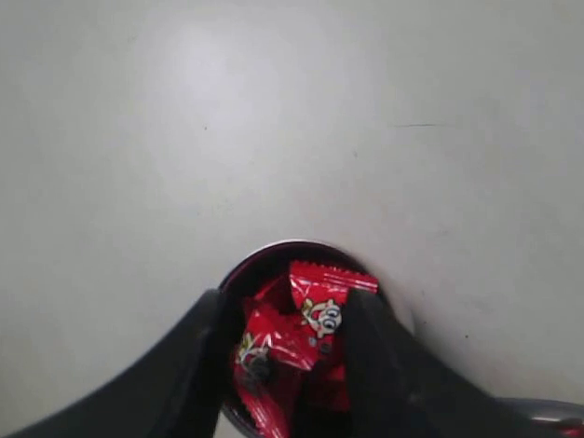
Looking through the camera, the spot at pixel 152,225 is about 26.3 centimetres away.
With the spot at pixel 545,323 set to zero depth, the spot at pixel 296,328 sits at -6.1 centimetres.
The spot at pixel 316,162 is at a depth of 24.4 centimetres.
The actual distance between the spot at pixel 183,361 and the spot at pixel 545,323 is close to 17.6 centimetres.
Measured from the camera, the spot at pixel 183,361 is 8.2 centimetres away.
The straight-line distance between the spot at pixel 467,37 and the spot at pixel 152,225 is 19.8 centimetres.
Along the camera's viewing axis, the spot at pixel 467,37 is 23.4 centimetres out.
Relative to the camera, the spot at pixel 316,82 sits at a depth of 25.3 centimetres.
